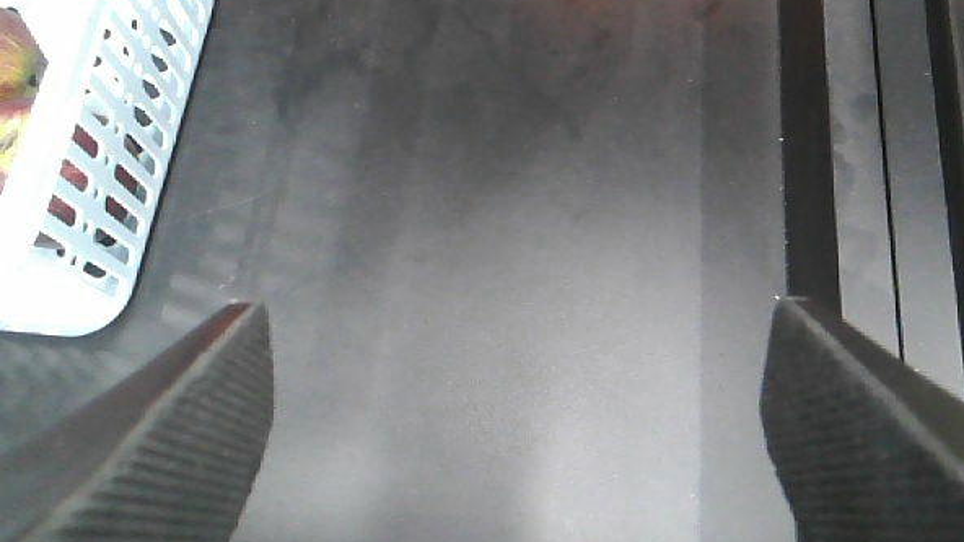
How far is it, along the gripper's heading, from the fingertips to the basket located at (139,38)?
Answer:
29.3 cm.
Which way should I jog the tool to line it up with the basket located at (139,38), left or right?
Answer:
Left.
